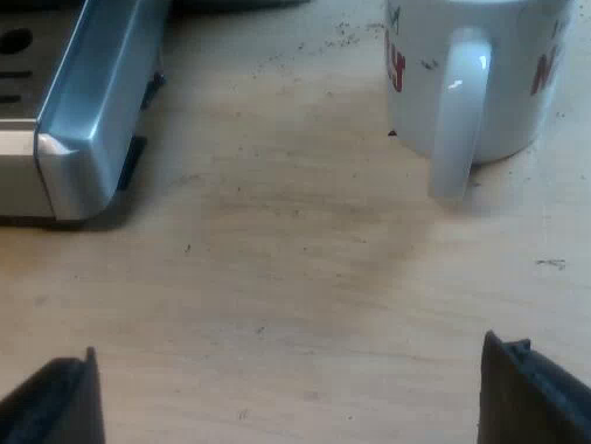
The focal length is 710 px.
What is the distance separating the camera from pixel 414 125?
344 mm

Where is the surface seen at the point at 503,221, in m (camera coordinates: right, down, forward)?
(0.095, 0.000, 0.328)

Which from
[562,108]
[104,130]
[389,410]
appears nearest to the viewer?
[389,410]

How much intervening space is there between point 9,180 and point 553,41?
0.796 feet

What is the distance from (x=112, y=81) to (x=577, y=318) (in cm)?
23.2

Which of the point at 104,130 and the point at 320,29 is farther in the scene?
the point at 320,29

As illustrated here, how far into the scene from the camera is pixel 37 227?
1.177 feet

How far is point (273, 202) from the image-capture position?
350 millimetres

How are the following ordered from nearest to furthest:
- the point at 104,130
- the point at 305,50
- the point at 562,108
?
the point at 104,130 < the point at 562,108 < the point at 305,50

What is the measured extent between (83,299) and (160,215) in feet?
0.183

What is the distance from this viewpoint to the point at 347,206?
0.343 meters

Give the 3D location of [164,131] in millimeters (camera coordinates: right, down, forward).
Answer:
(-71, -49, 388)

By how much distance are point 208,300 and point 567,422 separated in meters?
0.246

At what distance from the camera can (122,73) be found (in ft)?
1.137

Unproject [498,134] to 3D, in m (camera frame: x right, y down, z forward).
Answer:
(0.093, -0.040, 0.334)

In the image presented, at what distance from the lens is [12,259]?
349 mm

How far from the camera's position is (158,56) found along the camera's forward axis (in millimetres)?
403

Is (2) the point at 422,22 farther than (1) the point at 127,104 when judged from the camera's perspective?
No

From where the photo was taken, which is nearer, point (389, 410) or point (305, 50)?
point (389, 410)

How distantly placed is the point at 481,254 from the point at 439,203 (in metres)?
0.033

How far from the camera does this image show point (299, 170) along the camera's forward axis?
360mm

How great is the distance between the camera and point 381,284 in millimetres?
316

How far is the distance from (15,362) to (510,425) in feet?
0.870
